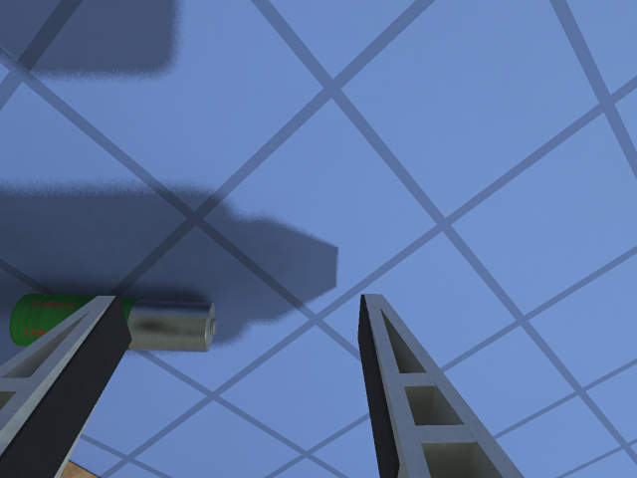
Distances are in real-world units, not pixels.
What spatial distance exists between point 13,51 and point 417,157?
94 mm

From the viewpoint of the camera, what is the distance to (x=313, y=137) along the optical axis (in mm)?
95

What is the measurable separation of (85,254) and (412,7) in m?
0.103

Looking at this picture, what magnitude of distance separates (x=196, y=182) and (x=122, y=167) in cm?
1.8

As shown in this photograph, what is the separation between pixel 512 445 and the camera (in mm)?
160

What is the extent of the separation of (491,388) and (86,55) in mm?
160

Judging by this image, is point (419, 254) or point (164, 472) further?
point (164, 472)

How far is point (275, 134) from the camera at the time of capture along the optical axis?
9.4 centimetres

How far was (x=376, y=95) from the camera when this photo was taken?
0.091 metres

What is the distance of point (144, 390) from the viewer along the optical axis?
13.2 cm

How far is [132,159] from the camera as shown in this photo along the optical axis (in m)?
0.094

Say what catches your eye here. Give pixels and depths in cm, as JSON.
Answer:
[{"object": "battery", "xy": [141, 316], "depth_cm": 10.3}]

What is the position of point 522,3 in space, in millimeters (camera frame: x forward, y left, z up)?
(84, -44, 51)

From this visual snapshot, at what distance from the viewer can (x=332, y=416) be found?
144mm

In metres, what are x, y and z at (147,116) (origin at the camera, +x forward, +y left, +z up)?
(0.090, 0.040, 0.029)

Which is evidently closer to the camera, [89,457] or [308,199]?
[308,199]

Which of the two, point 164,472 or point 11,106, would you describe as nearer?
point 11,106

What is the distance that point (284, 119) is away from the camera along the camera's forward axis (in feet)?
0.303
